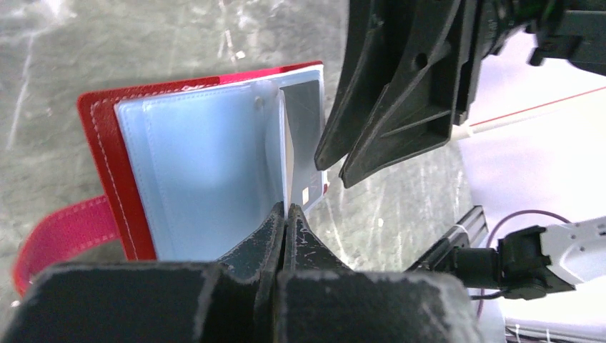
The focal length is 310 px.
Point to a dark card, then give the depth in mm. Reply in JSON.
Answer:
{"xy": [304, 107], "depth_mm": 186}

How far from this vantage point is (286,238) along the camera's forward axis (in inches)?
3.88

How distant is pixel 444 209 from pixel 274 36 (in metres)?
0.426

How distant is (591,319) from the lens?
635mm

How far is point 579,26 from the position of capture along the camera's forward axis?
190 millimetres

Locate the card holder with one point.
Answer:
[100,143]

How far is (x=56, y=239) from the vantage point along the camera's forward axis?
143 mm

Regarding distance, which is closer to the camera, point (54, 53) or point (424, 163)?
point (54, 53)

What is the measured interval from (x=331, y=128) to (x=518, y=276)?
1.297 feet

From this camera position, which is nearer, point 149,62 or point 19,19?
point 19,19

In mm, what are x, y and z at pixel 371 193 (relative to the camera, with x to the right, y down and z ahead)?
(82, 24, 367)

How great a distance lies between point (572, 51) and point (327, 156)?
0.571ft

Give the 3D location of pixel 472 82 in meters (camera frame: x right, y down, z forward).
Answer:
(0.101, -0.054, 0.182)

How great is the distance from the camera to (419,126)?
0.196 m

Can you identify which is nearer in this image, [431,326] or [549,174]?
[431,326]

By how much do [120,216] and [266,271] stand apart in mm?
98

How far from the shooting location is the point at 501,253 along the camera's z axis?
45.8 cm

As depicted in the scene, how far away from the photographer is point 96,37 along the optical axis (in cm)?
17.4

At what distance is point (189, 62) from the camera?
0.216 metres
